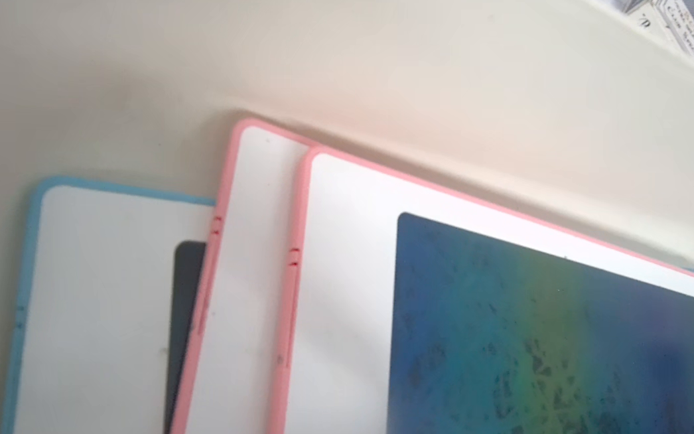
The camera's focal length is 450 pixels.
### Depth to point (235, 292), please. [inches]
About 4.1 inches.

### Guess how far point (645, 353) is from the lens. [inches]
The depth is 6.3 inches.

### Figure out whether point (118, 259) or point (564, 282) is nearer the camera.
Closer: point (118, 259)

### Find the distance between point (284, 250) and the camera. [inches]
Roughly 4.4 inches.

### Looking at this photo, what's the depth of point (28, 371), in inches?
The depth is 3.5 inches.

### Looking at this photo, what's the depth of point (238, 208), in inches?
The camera is 4.3 inches from point (238, 208).

